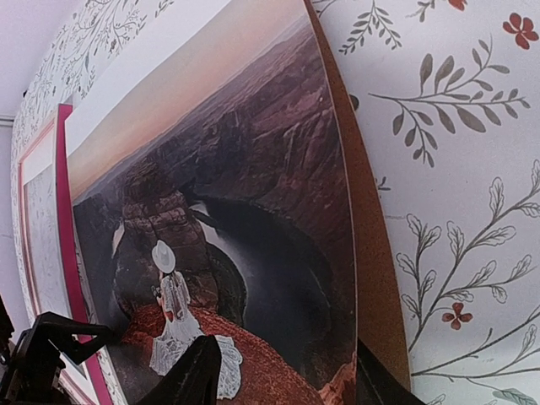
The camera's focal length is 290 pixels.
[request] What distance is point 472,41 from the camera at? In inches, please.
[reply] about 3 inches
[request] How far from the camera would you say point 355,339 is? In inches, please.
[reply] about 4 inches
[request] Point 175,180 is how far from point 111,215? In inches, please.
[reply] about 4 inches
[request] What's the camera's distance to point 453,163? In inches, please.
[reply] about 4 inches
